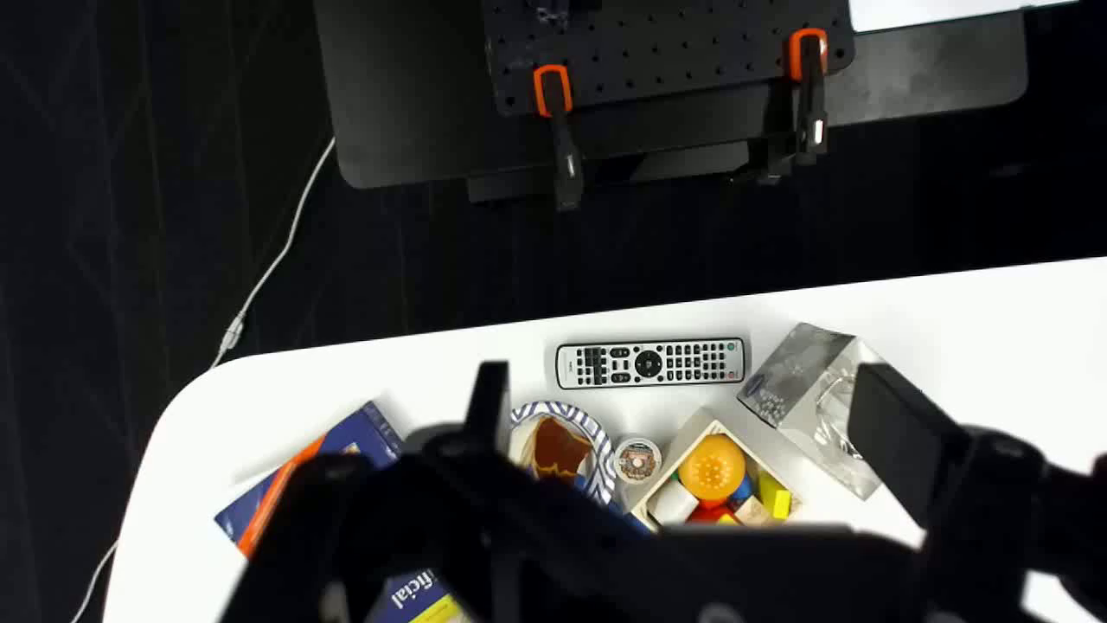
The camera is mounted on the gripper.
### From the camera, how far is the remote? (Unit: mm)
~676 mm

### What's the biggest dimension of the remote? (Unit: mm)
~200 mm

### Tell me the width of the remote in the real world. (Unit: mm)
~47 mm

